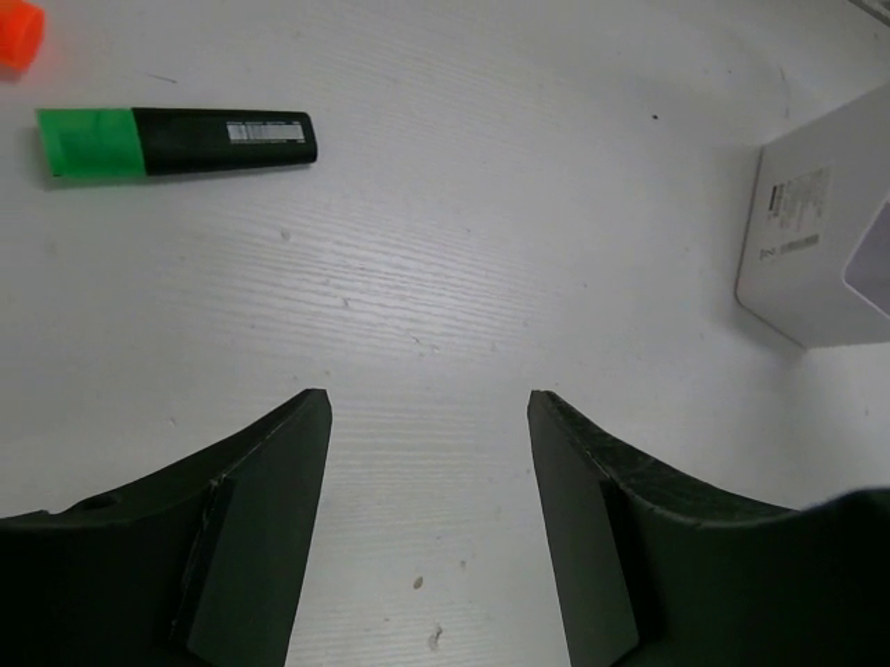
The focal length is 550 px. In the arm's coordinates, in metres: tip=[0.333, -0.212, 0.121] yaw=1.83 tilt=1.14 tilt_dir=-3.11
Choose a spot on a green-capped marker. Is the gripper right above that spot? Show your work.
Green-capped marker: pixel (174, 143)
Where the gripper would land: (328, 418)
Gap right in the image ~ -0.072 m
Gap up in the image ~ 0.107 m
Image right, in the arm's axes = (cos(yaw), sin(yaw)) = (cos(1.83), sin(1.83)) = (-0.256, 0.967)
Image up, in the arm's axes = (-sin(yaw), cos(yaw)) = (-0.967, -0.256)
Move = gap right * image right + gap up * image up = -0.072 * (-0.256, 0.967) + 0.107 * (-0.967, -0.256) = (-0.085, -0.097) m
Target = tip + move = (0.333, -0.212) + (-0.085, -0.097) = (0.248, -0.309) m
Distance to move = sqrt((-0.085)**2 + (-0.097)**2) = 0.129 m
Lined up (within 0.02 m)? 0.129 >= 0.02, so no
